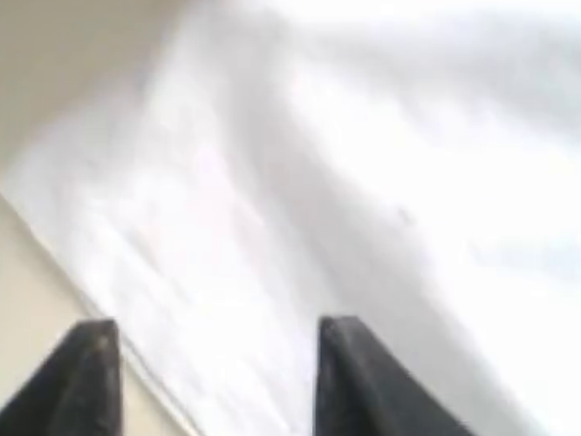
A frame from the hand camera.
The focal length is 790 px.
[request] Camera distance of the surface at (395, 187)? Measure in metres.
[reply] That's 0.192 metres.
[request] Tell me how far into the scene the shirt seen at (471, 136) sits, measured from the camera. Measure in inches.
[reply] The shirt seen at (471, 136) sits about 7.3 inches away.
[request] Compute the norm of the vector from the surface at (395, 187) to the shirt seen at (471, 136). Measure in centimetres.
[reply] It comes to 2.1 centimetres.
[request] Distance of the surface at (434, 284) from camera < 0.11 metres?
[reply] No
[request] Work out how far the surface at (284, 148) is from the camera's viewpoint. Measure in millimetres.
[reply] I'd estimate 200 millimetres.
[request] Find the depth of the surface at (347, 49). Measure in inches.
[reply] 7.5 inches or so.
